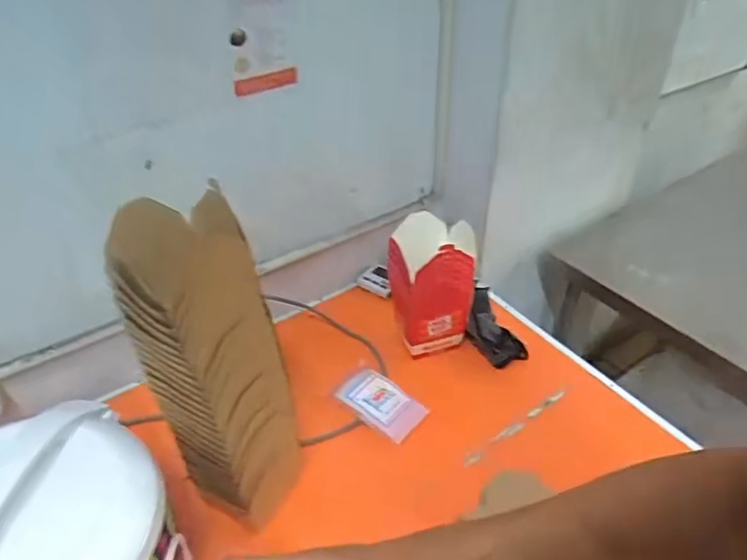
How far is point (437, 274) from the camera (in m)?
0.88
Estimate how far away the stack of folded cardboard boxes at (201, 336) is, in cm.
60.4
